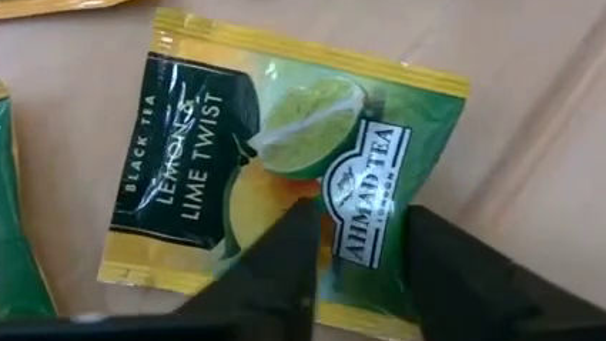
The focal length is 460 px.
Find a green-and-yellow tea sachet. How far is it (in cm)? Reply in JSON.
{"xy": [278, 173], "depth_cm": 9.8}
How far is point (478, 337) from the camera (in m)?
0.07
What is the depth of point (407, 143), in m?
0.10
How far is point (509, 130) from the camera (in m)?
0.10
